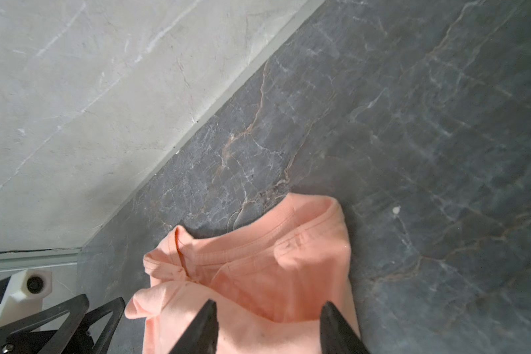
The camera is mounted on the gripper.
Lining my fingers up with the peach cloth at [270, 269] takes a sideways move of 0.002 meters right.
The gripper's remaining advance to be level with the peach cloth at [270, 269] is 0.065 meters.
